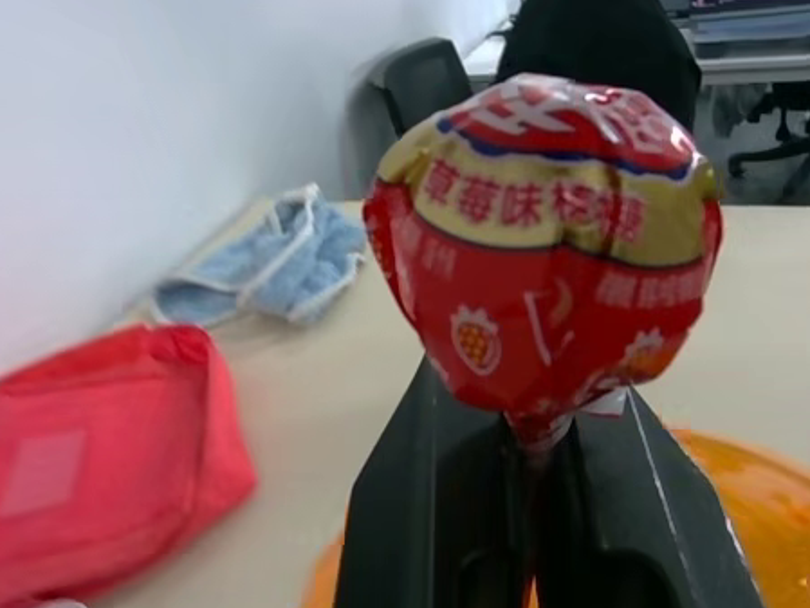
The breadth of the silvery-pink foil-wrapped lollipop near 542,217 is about 0.03 m.
